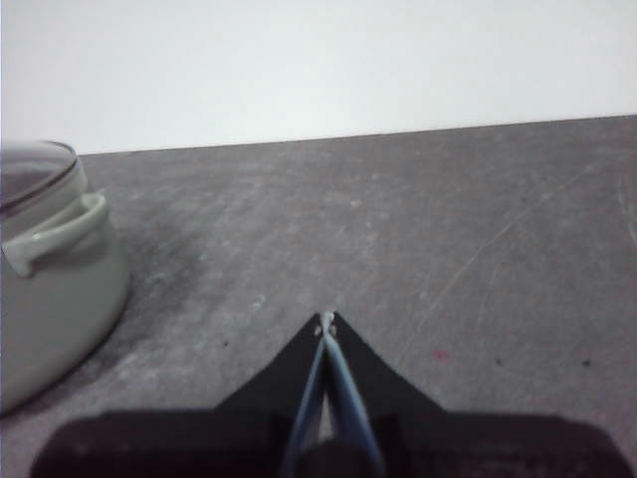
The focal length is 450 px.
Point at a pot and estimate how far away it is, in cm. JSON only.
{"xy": [51, 279], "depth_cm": 29.3}
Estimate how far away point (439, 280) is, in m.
0.382
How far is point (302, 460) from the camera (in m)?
0.087
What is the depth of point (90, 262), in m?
0.321
